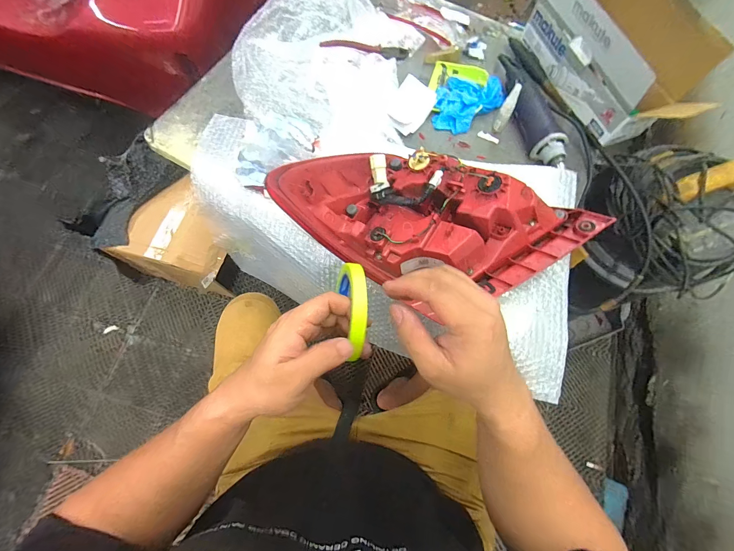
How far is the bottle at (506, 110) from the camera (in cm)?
59.5
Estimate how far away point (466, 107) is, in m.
0.625
